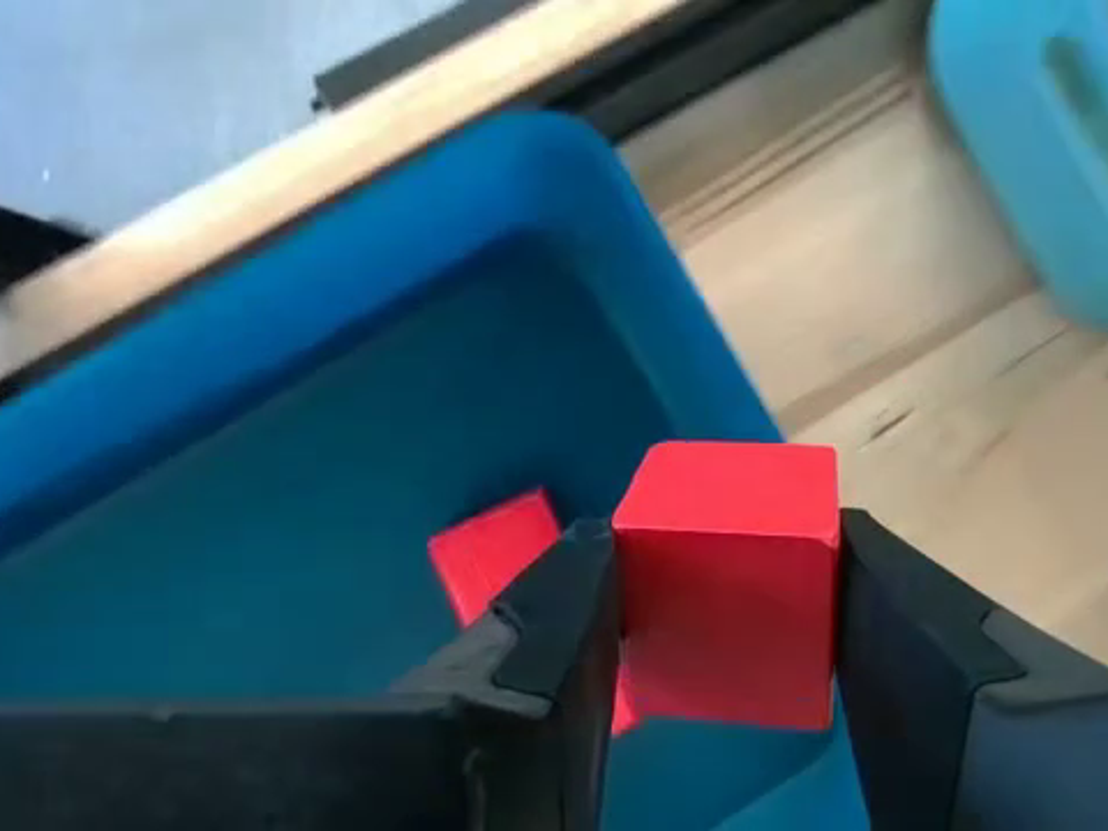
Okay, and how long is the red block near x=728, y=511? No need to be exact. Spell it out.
four centimetres
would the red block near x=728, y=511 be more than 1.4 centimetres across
yep
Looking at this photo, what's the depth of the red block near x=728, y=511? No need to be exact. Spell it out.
nine centimetres
